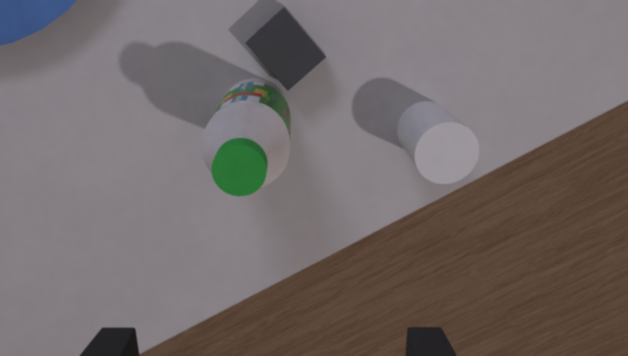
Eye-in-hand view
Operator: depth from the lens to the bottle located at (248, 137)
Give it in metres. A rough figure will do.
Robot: 0.30
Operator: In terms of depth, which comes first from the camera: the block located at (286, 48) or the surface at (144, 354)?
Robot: block located at (286, 48)
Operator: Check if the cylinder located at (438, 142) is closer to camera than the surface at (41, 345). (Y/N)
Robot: Y.
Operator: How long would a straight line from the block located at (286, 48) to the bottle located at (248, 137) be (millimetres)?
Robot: 102
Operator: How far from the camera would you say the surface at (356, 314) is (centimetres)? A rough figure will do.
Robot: 159
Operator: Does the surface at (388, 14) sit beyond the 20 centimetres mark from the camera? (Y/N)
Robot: Y.
